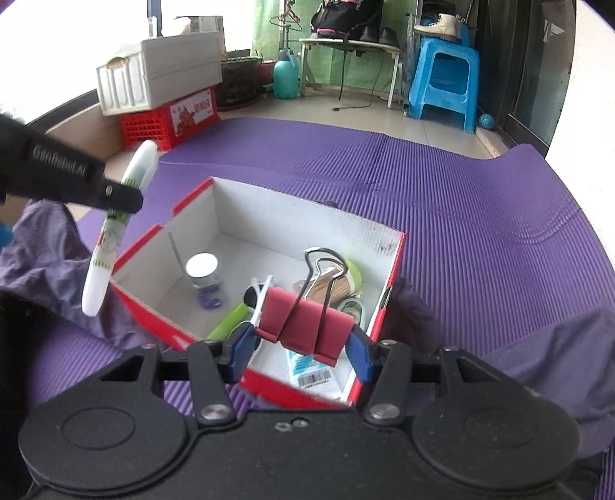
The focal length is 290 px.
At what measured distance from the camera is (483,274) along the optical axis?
0.439 metres

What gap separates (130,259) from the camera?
29.0cm

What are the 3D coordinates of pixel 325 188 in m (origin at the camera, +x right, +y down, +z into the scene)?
(0.050, -0.163, 0.617)

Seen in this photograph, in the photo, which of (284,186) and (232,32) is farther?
(232,32)

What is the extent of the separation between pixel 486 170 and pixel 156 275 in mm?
951

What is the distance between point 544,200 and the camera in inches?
19.74

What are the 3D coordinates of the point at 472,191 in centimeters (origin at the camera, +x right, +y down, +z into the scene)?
(45.4, -19.1, 65.6)

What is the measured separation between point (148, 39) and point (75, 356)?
0.825 m

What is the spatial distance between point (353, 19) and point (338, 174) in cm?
101.1

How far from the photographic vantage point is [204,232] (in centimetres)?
42.2

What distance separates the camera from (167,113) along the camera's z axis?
755 millimetres

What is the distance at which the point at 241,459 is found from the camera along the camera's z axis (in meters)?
0.043

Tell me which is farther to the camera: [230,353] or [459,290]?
[459,290]

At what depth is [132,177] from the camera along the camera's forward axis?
17.9 cm

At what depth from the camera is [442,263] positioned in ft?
1.504

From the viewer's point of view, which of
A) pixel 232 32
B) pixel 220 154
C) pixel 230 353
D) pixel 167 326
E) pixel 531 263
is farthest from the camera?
pixel 232 32

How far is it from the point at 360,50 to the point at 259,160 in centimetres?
117.7

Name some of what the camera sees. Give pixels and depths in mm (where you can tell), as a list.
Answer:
- red binder clip [305, 327]: 133 mm
- green stick [227, 323]
- small white-lidded jar [202, 269]: 325 mm
